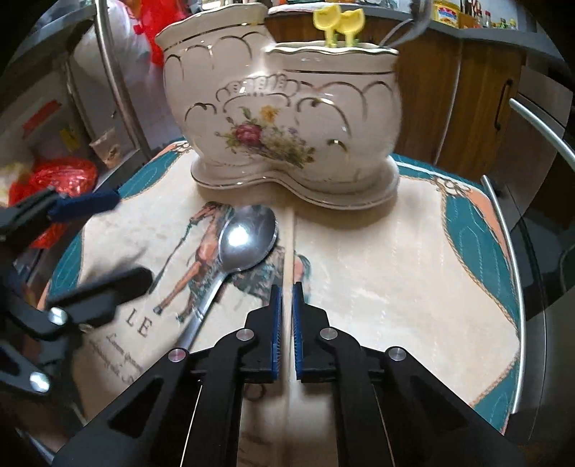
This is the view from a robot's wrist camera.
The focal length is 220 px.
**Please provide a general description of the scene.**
A decorated cream ceramic container holding utensils stands on a pale, printed surface with a teal patterned border. A metal spoon and a thin wooden stick lie in front of it, and black gripper fingers extend into the view. Wooden cabinetry and various household items are visible in the background.

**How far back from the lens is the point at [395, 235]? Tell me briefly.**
Depth: 14.5cm.

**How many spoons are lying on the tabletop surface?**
One spoon.

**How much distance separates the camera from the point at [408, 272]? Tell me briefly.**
Around 12.7cm.

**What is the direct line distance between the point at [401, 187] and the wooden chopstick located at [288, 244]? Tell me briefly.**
Straight line: 11.3cm.

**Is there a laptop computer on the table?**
No, there is not.

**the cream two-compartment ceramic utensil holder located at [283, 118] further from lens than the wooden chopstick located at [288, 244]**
No.

